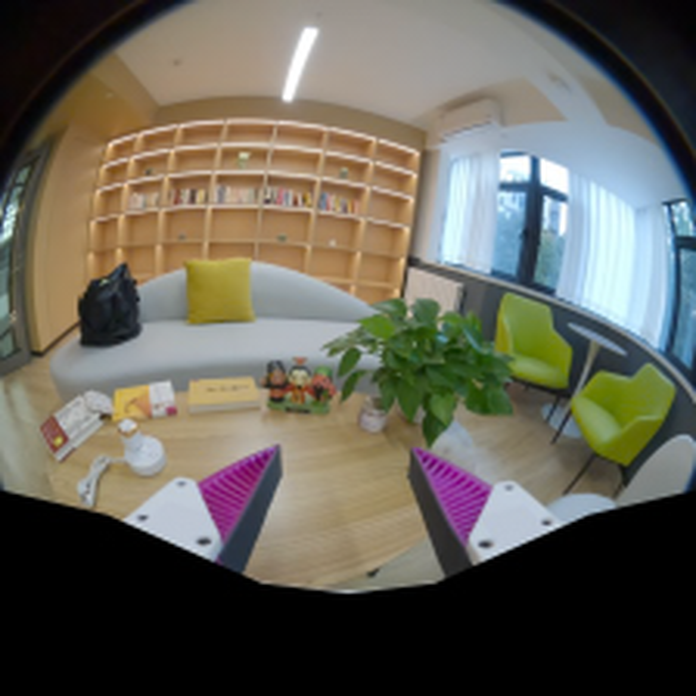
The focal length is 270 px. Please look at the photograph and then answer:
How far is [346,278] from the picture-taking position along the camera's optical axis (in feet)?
10.492

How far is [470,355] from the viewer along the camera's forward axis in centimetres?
56.0

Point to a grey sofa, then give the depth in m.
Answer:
(234, 334), 1.259 m

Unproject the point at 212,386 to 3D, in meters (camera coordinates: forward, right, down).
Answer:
(0.695, -0.383, 0.113)

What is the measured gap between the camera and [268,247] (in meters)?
2.705

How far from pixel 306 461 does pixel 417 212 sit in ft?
10.576

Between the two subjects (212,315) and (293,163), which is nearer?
(212,315)

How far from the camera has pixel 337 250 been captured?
9.952ft

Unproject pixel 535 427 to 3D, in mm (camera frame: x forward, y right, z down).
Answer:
(1580, 1380, 591)

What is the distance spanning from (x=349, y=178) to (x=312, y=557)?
10.644 feet

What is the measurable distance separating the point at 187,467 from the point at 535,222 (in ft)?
10.490

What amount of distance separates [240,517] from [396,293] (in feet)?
11.110

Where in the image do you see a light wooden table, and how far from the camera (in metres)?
(337, 514), 0.430 metres

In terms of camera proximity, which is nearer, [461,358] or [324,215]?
[461,358]

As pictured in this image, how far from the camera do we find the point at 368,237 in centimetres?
308.7

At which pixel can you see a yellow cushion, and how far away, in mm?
(219, 290), 1346 mm

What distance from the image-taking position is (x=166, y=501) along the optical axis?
0.073 m

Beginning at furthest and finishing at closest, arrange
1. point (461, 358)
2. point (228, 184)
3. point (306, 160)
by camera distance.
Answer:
1. point (306, 160)
2. point (228, 184)
3. point (461, 358)

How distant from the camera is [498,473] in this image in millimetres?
1149

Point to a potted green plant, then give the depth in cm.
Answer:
[421, 358], 58.5 cm

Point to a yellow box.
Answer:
(225, 396)

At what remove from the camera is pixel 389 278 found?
11.151 ft
